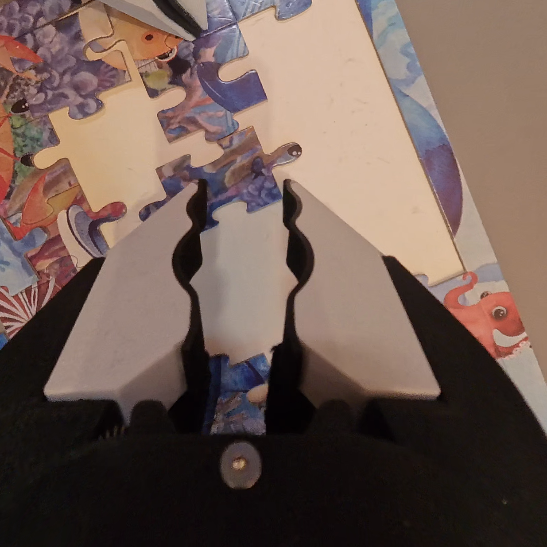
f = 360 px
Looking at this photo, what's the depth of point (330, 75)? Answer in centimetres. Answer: Around 14.1 centimetres.
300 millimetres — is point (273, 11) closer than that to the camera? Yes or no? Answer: yes
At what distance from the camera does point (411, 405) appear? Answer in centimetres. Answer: Somewhere near 6.8 centimetres.
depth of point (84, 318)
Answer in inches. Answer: 2.9 inches.
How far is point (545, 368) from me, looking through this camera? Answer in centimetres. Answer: Its depth is about 17.4 centimetres.
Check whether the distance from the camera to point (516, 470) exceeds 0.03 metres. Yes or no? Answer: yes
